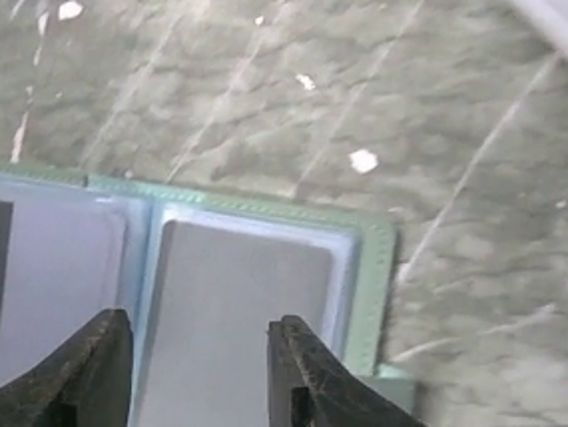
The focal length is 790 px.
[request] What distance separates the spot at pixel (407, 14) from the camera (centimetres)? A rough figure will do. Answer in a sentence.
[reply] The distance from the camera to the spot at pixel (407, 14) is 23 cm.
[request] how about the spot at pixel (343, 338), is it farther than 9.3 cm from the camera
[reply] yes
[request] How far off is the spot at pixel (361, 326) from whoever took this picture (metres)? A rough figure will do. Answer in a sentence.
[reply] The camera is separated from the spot at pixel (361, 326) by 0.23 m.
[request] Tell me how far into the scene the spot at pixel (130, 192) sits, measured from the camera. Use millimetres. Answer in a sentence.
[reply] The distance between the lens and the spot at pixel (130, 192) is 251 mm.
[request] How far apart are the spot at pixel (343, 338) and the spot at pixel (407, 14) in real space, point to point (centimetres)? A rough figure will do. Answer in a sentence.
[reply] Going straight from the spot at pixel (343, 338) to the spot at pixel (407, 14) covers 10 cm.
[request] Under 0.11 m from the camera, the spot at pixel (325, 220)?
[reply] no
